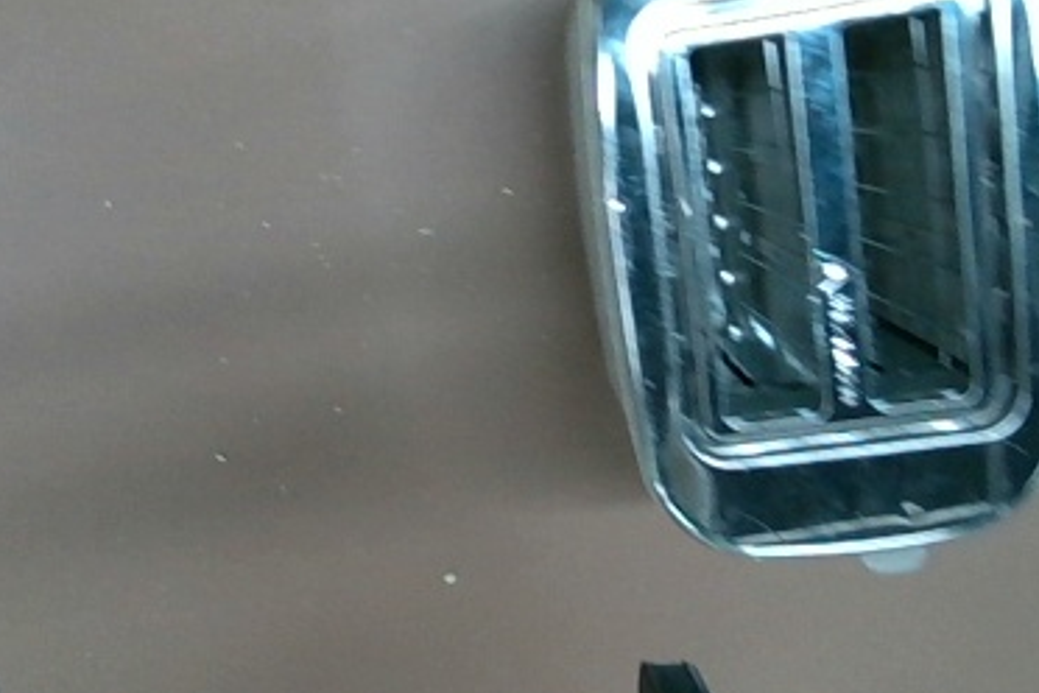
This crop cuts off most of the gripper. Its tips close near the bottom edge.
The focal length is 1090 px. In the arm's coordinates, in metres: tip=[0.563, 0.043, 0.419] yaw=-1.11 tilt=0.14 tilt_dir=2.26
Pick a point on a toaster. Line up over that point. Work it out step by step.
Toaster: at (830, 205)
Going straight down, the gripper lands at: (471, 287)
Gap right in the picture: about 0.138 m
Gap up in the picture: about 0.055 m
Picture right, in the arm's axes = (cos(yaw), sin(yaw)) = (cos(-1.11), sin(-1.11)) = (0.445, -0.896)
Picture up, in the arm's axes = (-sin(yaw), cos(yaw)) = (0.896, 0.445)
Move = gap right * picture right + gap up * picture up = 0.138 * (0.445, -0.896) + 0.055 * (0.896, 0.445) = (0.111, -0.099) m
Goal = tip + move = (0.563, 0.043) + (0.111, -0.099) = (0.674, -0.056) m
Distance to move = sqrt(0.111^2 + (-0.099)^2) = 0.149 m
Lined up to begin with (within 0.02 m)? 0.149 >= 0.02, so no
